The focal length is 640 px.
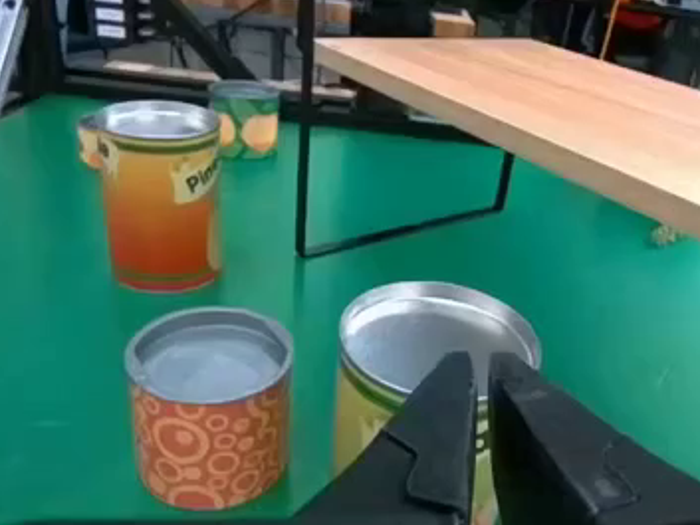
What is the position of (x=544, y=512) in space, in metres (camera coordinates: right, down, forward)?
(0.023, 0.030, 0.074)

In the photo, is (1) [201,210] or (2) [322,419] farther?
(1) [201,210]

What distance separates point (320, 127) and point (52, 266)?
37.3cm

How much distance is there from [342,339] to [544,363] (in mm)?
195

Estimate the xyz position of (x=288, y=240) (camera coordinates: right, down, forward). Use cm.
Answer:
(-4.3, -1.5, 48.1)

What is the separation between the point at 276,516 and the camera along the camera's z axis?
261mm

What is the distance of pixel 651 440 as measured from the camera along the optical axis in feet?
1.002

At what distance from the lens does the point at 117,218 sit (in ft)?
1.280

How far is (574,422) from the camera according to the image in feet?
0.247

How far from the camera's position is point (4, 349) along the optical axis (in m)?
0.350

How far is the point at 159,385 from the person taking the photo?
0.253 m

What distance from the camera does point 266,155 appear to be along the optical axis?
0.628m

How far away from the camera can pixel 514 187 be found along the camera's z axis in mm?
614

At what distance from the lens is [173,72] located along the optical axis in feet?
2.688

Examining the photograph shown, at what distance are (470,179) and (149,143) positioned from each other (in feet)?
1.128

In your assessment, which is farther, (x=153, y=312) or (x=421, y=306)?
(x=153, y=312)

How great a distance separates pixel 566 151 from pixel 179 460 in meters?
0.188

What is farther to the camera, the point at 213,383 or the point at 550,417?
the point at 213,383

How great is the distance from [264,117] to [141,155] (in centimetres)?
26.2

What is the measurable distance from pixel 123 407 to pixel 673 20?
4197 mm

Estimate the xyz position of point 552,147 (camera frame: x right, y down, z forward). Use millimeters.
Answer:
(81, -46, 253)

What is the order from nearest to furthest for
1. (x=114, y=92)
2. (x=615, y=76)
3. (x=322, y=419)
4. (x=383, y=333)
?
(x=383, y=333)
(x=322, y=419)
(x=615, y=76)
(x=114, y=92)

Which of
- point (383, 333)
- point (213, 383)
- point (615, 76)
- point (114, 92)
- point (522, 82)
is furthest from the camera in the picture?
point (114, 92)
